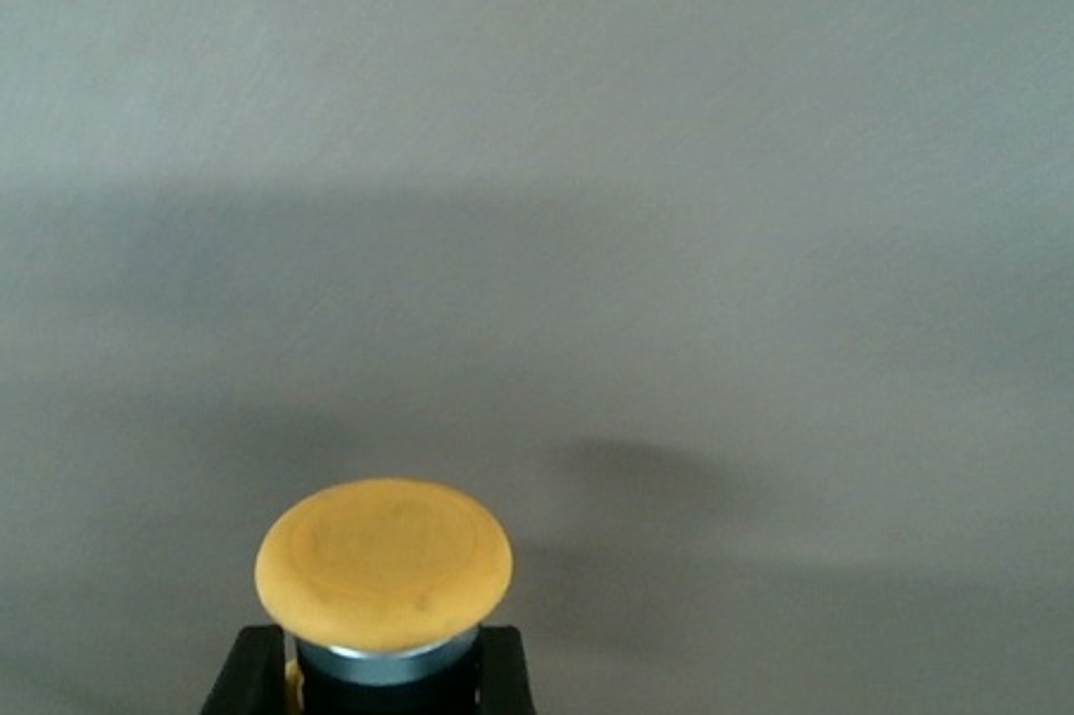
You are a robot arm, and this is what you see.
the button @ (386, 576) width across (centimetres):
4
